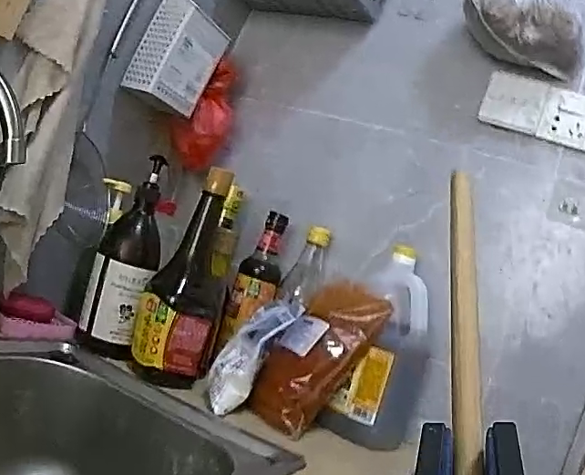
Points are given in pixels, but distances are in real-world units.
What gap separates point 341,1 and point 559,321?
22.67 inches

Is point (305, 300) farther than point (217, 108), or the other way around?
point (217, 108)

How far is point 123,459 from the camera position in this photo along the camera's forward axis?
1.888 feet

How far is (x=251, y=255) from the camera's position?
31.63 inches

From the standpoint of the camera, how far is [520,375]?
0.678m

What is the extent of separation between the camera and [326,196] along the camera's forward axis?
2.733 ft

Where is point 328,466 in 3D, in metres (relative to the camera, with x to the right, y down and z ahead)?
(0.029, 0.236, 0.550)

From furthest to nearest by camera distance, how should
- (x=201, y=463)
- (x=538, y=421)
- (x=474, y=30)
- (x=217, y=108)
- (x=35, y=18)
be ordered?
(x=217, y=108) → (x=474, y=30) → (x=538, y=421) → (x=35, y=18) → (x=201, y=463)

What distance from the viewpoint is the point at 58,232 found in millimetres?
720

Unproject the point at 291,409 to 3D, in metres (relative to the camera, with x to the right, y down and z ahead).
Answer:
(-0.007, 0.195, 0.627)

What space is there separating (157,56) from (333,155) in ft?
1.003

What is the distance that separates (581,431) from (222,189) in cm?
56.2

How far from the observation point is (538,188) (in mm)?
712

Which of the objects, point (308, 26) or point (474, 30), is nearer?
point (474, 30)

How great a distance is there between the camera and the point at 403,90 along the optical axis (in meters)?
0.817

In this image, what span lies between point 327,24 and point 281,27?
0.086 metres

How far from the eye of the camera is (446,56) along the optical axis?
801 millimetres

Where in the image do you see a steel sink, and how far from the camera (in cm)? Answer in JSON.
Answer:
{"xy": [31, 438], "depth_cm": 57.3}

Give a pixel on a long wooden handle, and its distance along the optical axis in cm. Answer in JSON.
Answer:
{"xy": [466, 338], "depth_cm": 13.1}
